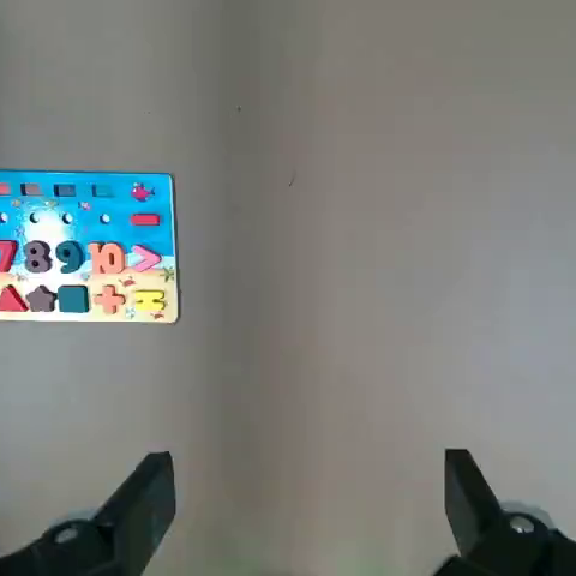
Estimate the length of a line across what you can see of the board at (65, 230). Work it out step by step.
Real span ≈ 17.7 cm
Edge pixels: (64, 319), (67, 171)
Apparent span = √((67 - 64)² + (319 - 171)²) = 148 px
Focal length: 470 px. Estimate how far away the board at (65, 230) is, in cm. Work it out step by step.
Depth = focal length × real span / apparent span = 470 × 17.7 / 148 = 56.2 cm
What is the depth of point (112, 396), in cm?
58.9
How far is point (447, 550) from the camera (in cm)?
62.9
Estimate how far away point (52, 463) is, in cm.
60.5
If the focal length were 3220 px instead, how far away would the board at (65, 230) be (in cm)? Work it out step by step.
Depth = focal length × real span / apparent span = 3220 × 17.7 / 148 = 385.1 cm
